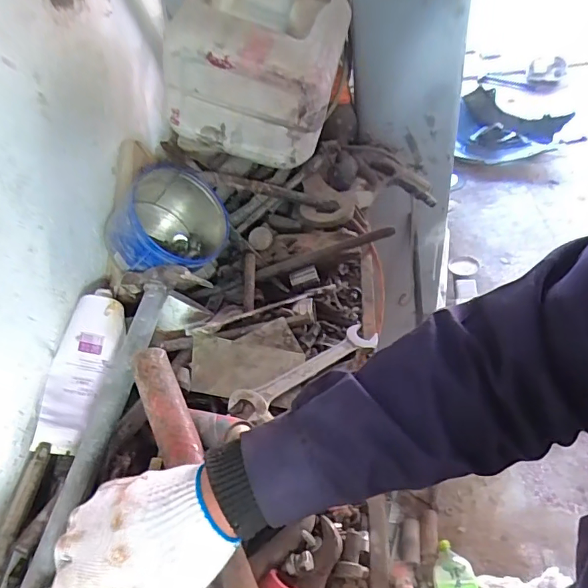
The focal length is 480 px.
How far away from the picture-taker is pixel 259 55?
644mm

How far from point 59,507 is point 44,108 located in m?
0.44

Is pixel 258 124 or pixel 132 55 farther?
pixel 132 55

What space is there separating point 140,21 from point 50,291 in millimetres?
588

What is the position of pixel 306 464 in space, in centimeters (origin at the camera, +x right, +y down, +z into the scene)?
(1.0, 13.1, 35.3)

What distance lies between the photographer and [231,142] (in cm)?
72.6

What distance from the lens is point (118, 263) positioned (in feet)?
2.13

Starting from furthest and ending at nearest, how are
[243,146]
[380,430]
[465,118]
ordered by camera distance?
[465,118] → [243,146] → [380,430]

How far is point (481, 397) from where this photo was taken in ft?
1.10

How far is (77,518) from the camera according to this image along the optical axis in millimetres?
377

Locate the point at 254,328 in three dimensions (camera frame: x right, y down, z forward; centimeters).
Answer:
(-5.0, 4.6, 61.2)

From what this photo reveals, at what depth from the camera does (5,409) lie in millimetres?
466

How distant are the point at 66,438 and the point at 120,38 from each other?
0.62 m

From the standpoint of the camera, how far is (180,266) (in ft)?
1.97

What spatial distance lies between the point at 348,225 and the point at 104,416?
1.479 feet

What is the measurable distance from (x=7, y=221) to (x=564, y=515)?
1.53 metres

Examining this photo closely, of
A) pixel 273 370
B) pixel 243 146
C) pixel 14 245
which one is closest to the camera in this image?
pixel 14 245

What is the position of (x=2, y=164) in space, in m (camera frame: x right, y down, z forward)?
(-0.290, -0.125, 0.507)

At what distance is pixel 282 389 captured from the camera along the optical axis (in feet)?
1.84

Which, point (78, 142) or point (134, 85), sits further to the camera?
point (134, 85)

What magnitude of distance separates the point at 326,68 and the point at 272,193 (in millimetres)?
178

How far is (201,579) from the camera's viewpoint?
34.7 centimetres
